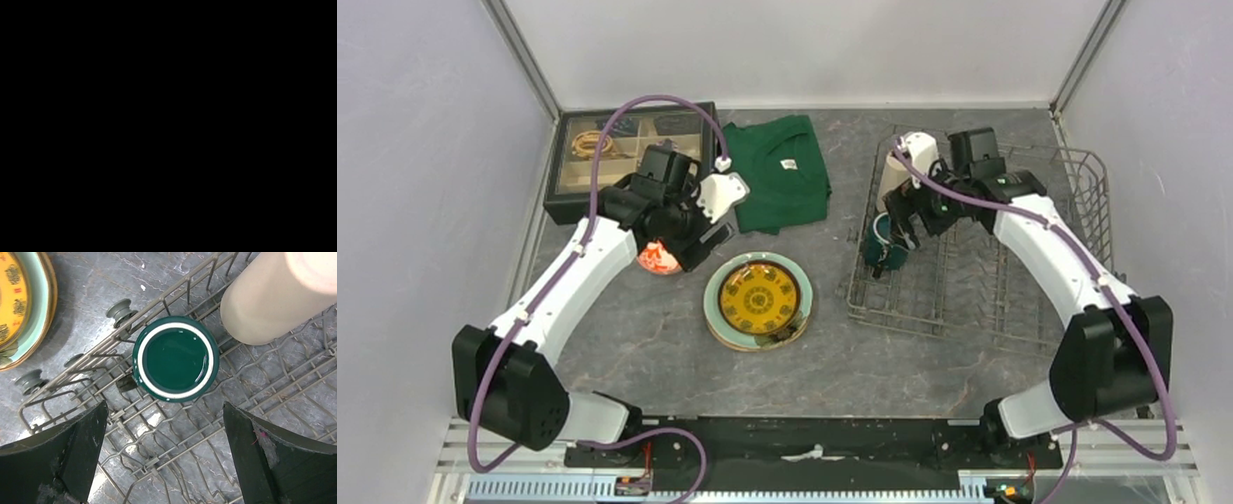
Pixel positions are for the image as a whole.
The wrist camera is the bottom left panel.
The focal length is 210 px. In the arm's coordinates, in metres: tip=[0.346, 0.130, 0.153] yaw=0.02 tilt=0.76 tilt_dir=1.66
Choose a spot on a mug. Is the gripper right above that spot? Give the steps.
Mug: at (175, 359)
Going straight down, the gripper lands at: (169, 395)
Offset right in the image: about 0.007 m
Offset up in the image: about 0.034 m
Image right, in the arm's axes = (cos(yaw), sin(yaw)) = (cos(0.02), sin(0.02)) = (1.000, 0.020)
Image up, in the arm's axes = (-sin(yaw), cos(yaw)) = (-0.020, 1.000)
Move = offset right * image right + offset up * image up = 0.007 * (1.000, 0.020) + 0.034 * (-0.020, 1.000) = (0.006, 0.034) m
Goal = tip + move = (0.346, 0.130) + (0.006, 0.034) = (0.352, 0.164) m
Length of the move = sqrt(0.006^2 + 0.034^2) = 0.035 m
Lined up (within 0.02 m)? 0.035 >= 0.02, so no
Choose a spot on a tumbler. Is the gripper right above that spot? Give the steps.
Tumbler: at (268, 299)
Going straight down, the gripper lands at: (169, 395)
Offset right in the image: about 0.080 m
Offset up in the image: about 0.079 m
Image right, in the arm's axes = (cos(yaw), sin(yaw)) = (cos(0.02), sin(0.02)) = (1.000, 0.020)
Image up, in the arm's axes = (-sin(yaw), cos(yaw)) = (-0.020, 1.000)
Move = offset right * image right + offset up * image up = 0.080 * (1.000, 0.020) + 0.079 * (-0.020, 1.000) = (0.078, 0.081) m
Goal = tip + move = (0.346, 0.130) + (0.078, 0.081) = (0.424, 0.211) m
Length of the move = sqrt(0.078^2 + 0.081^2) = 0.112 m
Lined up (within 0.02 m)? 0.112 >= 0.02, so no
